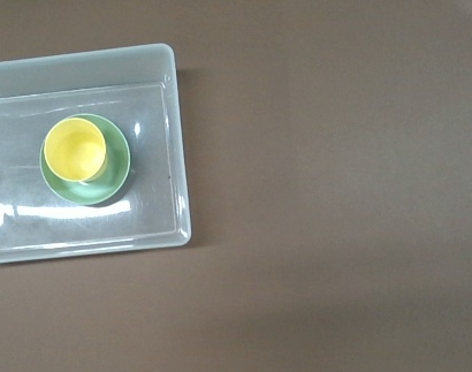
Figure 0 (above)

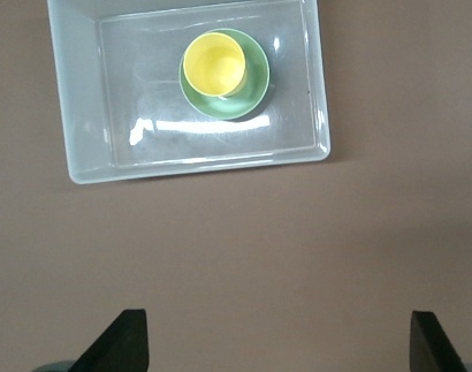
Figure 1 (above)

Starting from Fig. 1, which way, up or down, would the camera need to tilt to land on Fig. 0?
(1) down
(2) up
(2)
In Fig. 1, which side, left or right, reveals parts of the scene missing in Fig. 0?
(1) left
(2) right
(1)
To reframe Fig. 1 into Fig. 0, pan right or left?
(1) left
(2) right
(2)
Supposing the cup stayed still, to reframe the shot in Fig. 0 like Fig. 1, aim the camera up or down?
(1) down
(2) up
(1)
